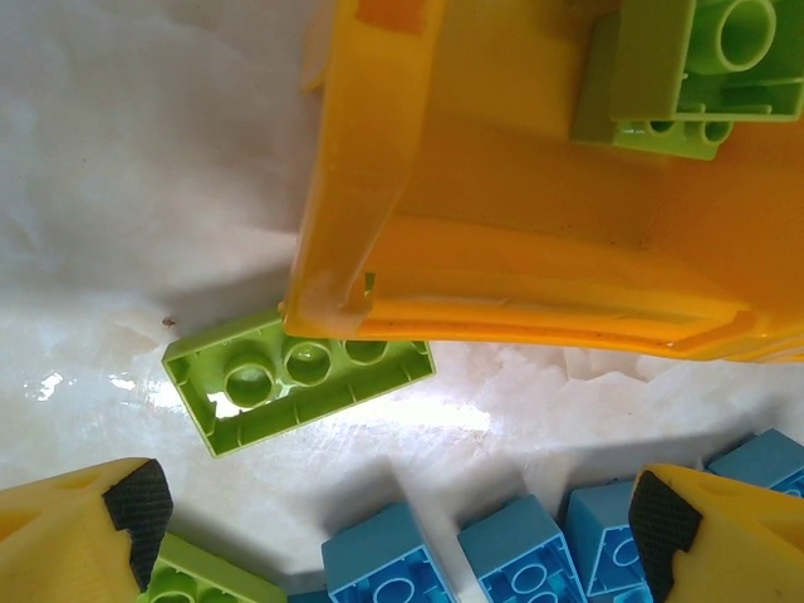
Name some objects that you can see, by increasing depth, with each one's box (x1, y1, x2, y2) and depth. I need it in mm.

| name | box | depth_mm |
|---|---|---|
| green toy brick | [609, 0, 804, 122] | 95 |
| green toy brick | [572, 14, 732, 160] | 126 |
| green toy brick | [162, 310, 435, 456] | 130 |
| orange plastic bin | [284, 0, 804, 361] | 134 |
| blue toy brick | [322, 504, 456, 603] | 146 |
| blue toy brick | [459, 496, 585, 603] | 158 |
| blue toy brick | [564, 481, 646, 597] | 167 |
| blue toy brick | [709, 430, 804, 496] | 187 |

